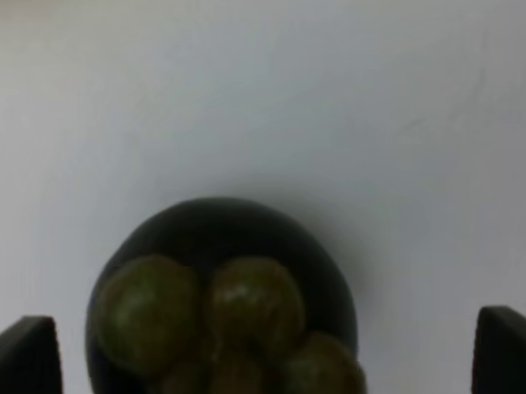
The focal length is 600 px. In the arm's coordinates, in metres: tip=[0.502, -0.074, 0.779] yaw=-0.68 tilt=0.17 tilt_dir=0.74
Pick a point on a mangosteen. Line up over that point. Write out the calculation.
Mangosteen: at (223, 317)
Spot straight below the gripper: (270, 344)
Gap right in the image ≈ -0.009 m
Gap up in the image ≈ 0.005 m
Image right, in the arm's axes = (cos(yaw), sin(yaw)) = (cos(-0.68), sin(-0.68)) = (0.778, -0.629)
Image up, in the arm's axes = (-sin(yaw), cos(yaw)) = (0.629, 0.778)
Move = gap right * image right + gap up * image up = -0.009 * (0.778, -0.629) + 0.005 * (0.629, 0.778) = (-0.004, 0.010) m
Target = tip + move = (0.502, -0.074) + (-0.004, 0.010) = (0.498, -0.064) m
Length of the move = sqrt((-0.004)^2 + 0.010^2) = 0.011 m
Lined up before the move (within 0.02 m)? 0.011 < 0.02, so yes
